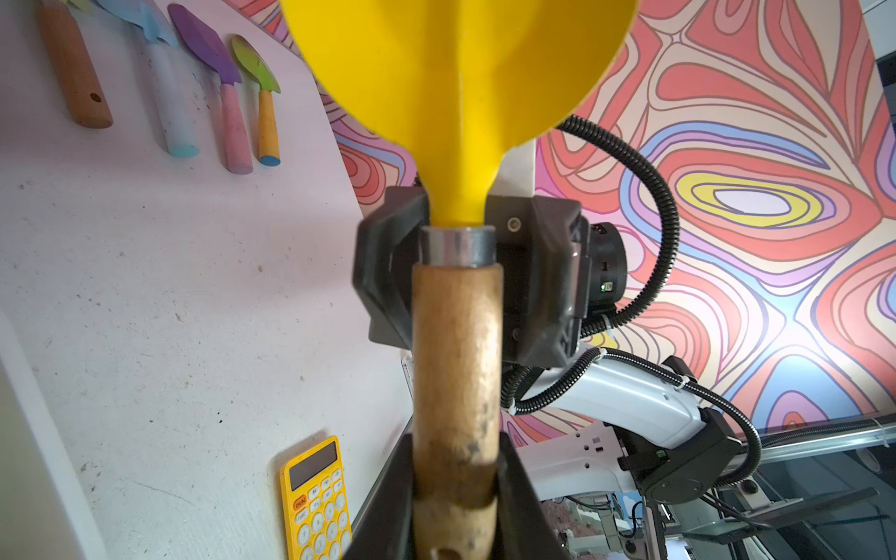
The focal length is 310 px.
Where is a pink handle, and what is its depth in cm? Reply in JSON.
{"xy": [234, 129], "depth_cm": 37.4}
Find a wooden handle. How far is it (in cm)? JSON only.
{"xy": [458, 529], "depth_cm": 6.6}
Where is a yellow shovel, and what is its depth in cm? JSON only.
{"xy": [458, 76], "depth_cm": 6.5}
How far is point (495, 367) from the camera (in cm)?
6.9
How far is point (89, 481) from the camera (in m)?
0.20
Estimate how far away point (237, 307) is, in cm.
33.0
